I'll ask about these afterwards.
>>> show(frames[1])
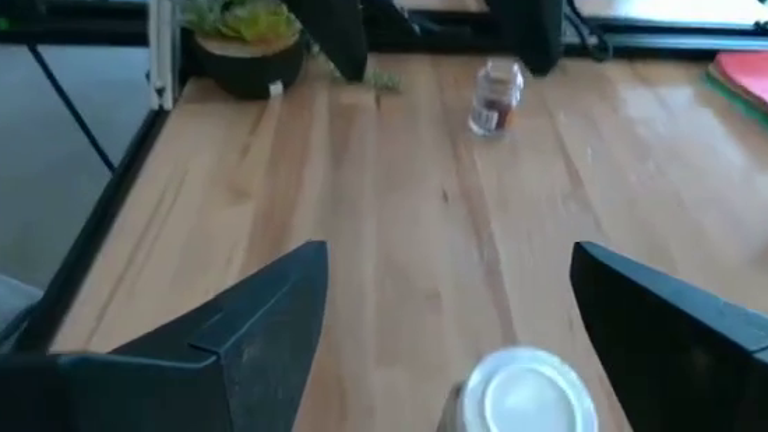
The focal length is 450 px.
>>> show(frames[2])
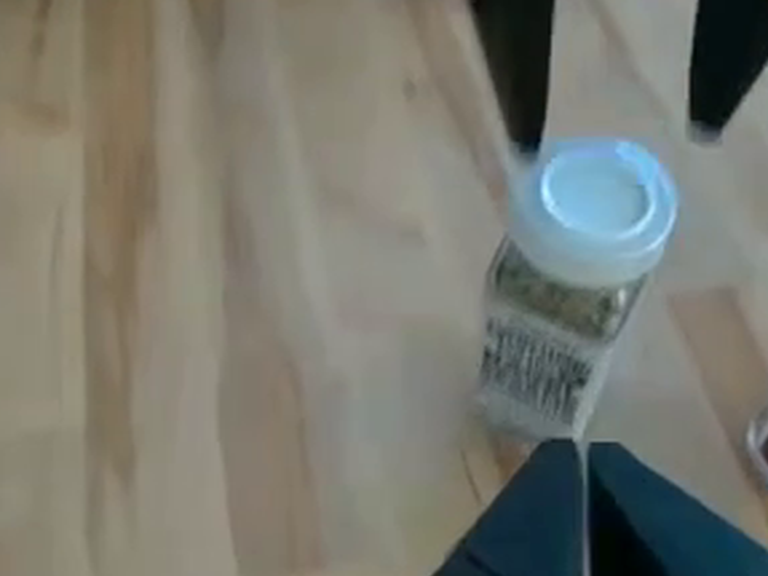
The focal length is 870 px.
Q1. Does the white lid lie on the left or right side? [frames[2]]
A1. right

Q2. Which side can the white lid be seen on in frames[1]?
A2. right

